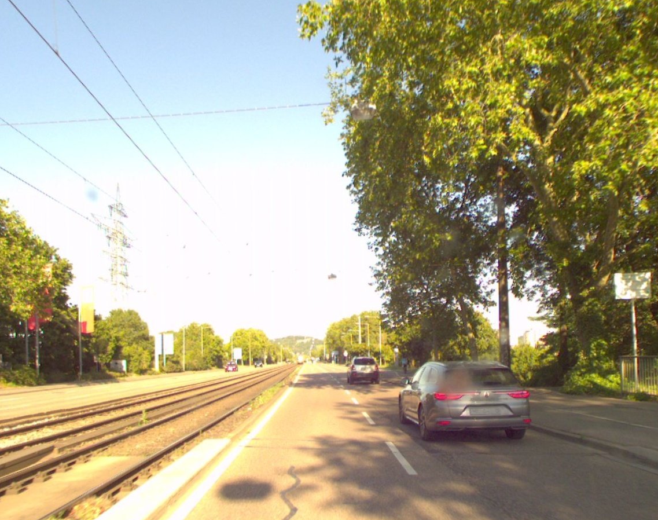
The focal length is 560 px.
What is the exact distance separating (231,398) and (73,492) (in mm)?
18225

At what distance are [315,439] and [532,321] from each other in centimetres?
4757

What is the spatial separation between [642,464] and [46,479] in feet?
27.6

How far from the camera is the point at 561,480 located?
662cm

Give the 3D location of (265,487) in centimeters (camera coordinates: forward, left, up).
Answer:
(637, 76, -269)

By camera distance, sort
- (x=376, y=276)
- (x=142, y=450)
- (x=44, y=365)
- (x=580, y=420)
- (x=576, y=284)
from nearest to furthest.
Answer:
(x=142, y=450) < (x=580, y=420) < (x=576, y=284) < (x=376, y=276) < (x=44, y=365)

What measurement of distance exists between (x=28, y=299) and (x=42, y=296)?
1.03 meters

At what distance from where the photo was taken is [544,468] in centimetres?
735

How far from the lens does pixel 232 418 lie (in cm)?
1555

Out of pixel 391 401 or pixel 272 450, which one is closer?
pixel 272 450

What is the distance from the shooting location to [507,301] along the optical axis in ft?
85.6

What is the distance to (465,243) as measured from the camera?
35528 mm

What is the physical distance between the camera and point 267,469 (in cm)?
753

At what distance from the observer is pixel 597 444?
8.78m

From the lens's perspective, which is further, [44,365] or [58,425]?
[44,365]

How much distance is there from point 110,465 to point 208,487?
3.38 m

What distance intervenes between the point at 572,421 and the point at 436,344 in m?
29.6

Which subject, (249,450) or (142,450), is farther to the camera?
(142,450)

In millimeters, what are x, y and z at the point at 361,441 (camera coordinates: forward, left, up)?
(10130, -606, -3354)

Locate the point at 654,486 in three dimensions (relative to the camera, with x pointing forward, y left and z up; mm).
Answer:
(6230, -3756, -2580)

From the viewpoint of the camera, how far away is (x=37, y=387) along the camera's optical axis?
41.8 metres

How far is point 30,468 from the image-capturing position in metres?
8.65

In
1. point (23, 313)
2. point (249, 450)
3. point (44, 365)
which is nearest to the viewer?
point (249, 450)
